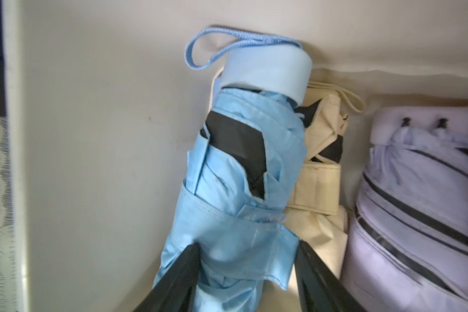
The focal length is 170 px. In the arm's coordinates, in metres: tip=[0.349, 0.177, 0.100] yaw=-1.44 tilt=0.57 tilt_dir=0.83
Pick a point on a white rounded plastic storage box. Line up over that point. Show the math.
White rounded plastic storage box: pixel (108, 99)
Going straight down, the gripper lands at: (246, 252)
Gap right in the image ≈ -0.059 m
Gap up in the image ≈ 0.074 m
Image right, in the arm's axes = (cos(yaw), sin(yaw)) = (cos(-1.44), sin(-1.44)) = (0.130, -0.991)
Image up, in the arm's axes = (-sin(yaw), cos(yaw)) = (0.991, 0.130)
Move = gap right · image right + gap up · image up = -0.059 · (0.130, -0.991) + 0.074 · (0.991, 0.130) = (0.066, 0.068) m
Target = tip + move = (0.349, 0.177) + (0.066, 0.068) = (0.415, 0.245) m
Distance to move = √(0.066² + 0.068²) = 0.095 m
Lined up already (within 0.02 m)? 0.095 ≥ 0.02, so no
